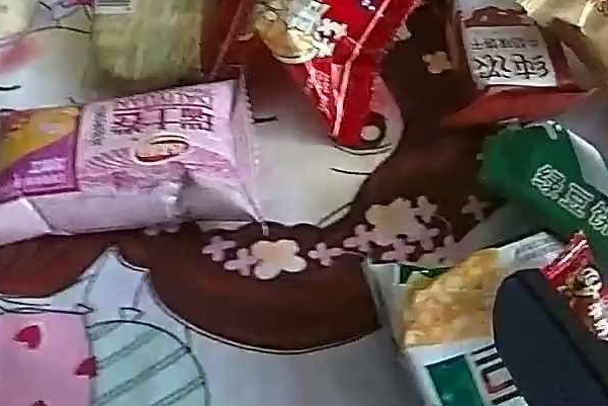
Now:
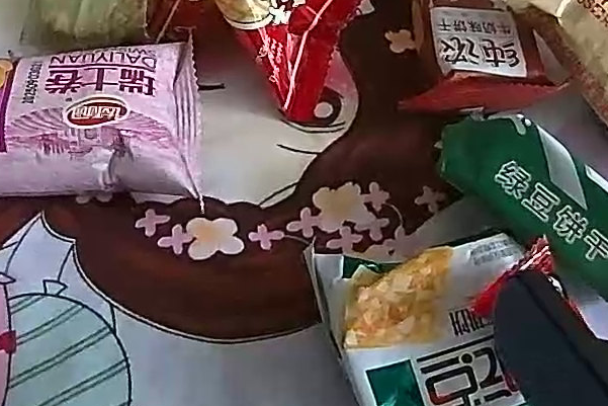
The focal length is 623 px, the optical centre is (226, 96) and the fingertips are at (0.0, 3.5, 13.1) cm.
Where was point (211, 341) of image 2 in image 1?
[281, 352]
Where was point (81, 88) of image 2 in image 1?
[145, 128]
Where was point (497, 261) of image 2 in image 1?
[540, 257]
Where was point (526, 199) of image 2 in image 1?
[562, 199]
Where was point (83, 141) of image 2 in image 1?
[151, 176]
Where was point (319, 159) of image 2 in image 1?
[370, 179]
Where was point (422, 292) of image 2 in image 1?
[472, 291]
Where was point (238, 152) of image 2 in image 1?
[294, 178]
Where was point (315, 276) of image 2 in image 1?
[373, 285]
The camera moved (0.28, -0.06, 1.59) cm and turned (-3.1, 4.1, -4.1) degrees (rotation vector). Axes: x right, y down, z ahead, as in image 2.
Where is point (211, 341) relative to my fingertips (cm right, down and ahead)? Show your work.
In image 1: (281, 352)
Lens distortion: too large to triangulate
Depth ~ 16.7 cm
Right of the camera ~ -0.4 cm
Down from the camera ~ 6.9 cm
Offset = (right, down, depth) - fingertips = (-0.4, 6.9, 16.7) - (0.0, 3.5, 13.1) = (-0.4, 3.4, 3.6) cm
Is that point where the fingertips would close? no
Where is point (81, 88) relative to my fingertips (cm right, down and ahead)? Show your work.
In image 1: (145, 128)
Lens distortion: too large to triangulate
Depth ~ 18.8 cm
Right of the camera = (x - centre x) * depth / focal length = (81 - 226) * 18.8 / 623 = -4.4 cm
Down from the camera = (y - centre y) * depth / focal length = (88 - 96) * 18.8 / 623 = -0.2 cm
Offset = (right, down, depth) - fingertips = (-4.4, -0.2, 18.8) - (0.0, 3.5, 13.1) = (-4.4, -3.7, 5.7) cm
Is that point where the fingertips would close? no
